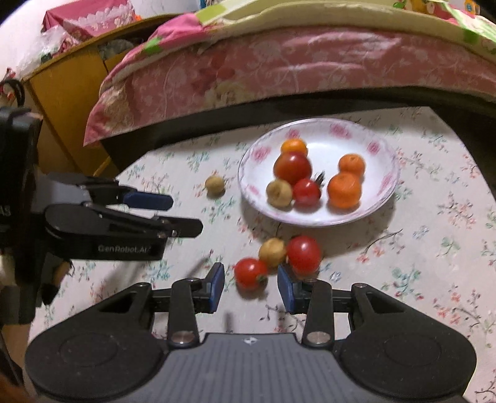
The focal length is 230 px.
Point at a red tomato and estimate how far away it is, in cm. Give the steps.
Pixel: (303, 251)
Edge pixels: (288, 260), (320, 249)
Size in the image = sqrt((320 - 288)^2 + (260 - 249)^2) = 34 px
Real size ≈ 2.9 cm
Distance = focal length * real size / size in the image = 230 * 2.9 / 34 = 19.6 cm
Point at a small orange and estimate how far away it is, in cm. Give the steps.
Pixel: (343, 186)
Edge pixels: (344, 171), (344, 209)
Size in the image = 209 - 171 = 38 px
Real size ≈ 3.7 cm
Distance = focal length * real size / size in the image = 230 * 3.7 / 38 = 22.4 cm
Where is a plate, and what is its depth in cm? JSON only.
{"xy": [329, 139], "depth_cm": 28.9}
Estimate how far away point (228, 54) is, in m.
0.296
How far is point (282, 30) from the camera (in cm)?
26.6
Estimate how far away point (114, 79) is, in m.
0.366
